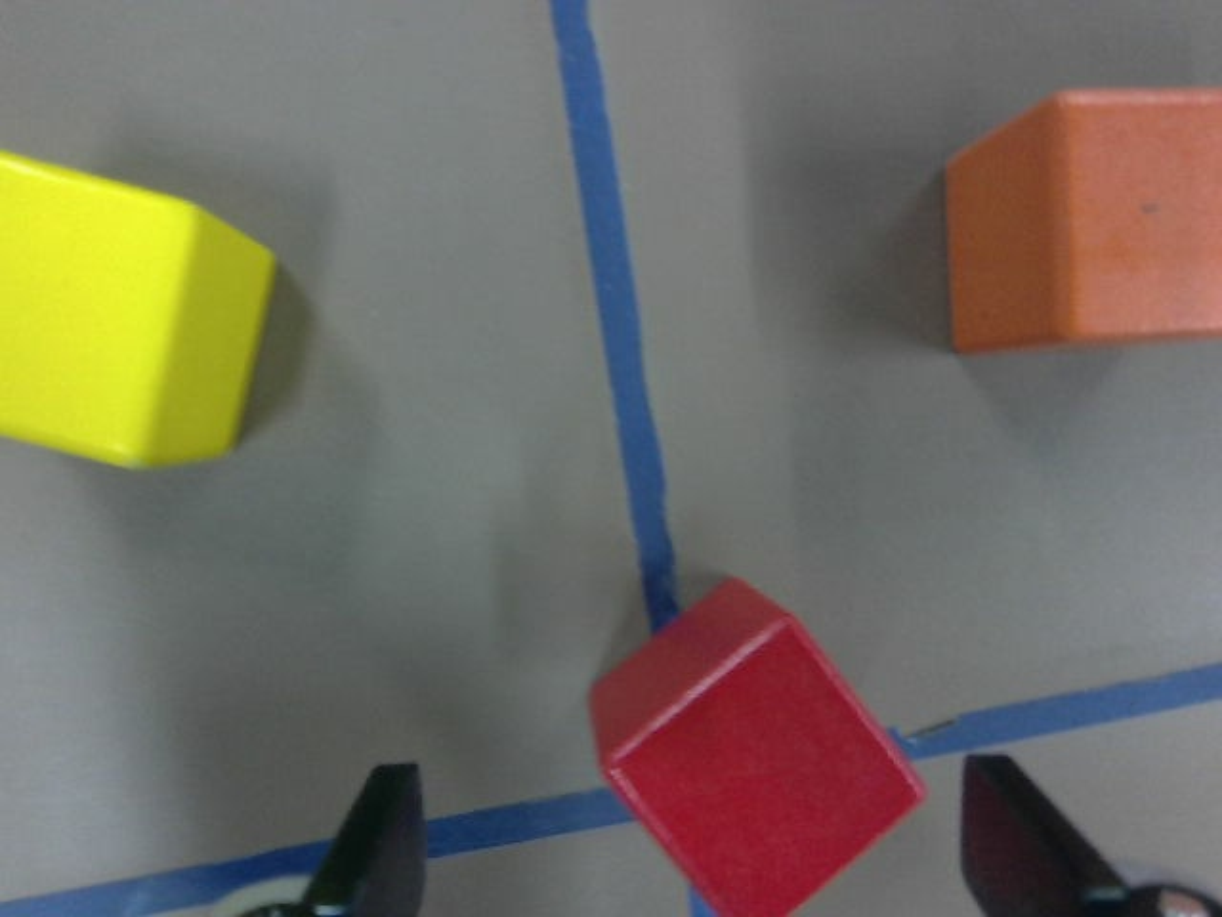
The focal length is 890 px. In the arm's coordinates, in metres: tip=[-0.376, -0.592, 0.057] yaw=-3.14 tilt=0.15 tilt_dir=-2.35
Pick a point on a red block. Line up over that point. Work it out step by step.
Red block: at (745, 753)
Spot straight below the gripper: (674, 758)
Offset right in the image ≈ 0.014 m
Offset up in the image ≈ 0.000 m
Image right, in the arm's axes = (cos(yaw), sin(yaw)) = (cos(-3.14), sin(-3.14)) = (-1.000, -0.002)
Image up, in the arm's axes = (-sin(yaw), cos(yaw)) = (0.002, -1.000)
Move = offset right * image right + offset up * image up = 0.014 * (-1.000, -0.002) + 0.000 * (0.002, -1.000) = (-0.014, 0.000) m
Target = tip + move = (-0.376, -0.592) + (-0.014, 0.000) = (-0.390, -0.592) m
Length of the move = sqrt((-0.014)^2 + 0.000^2) = 0.014 m
Lined up before the move (within 0.02 m)? 0.014 < 0.02, so yes
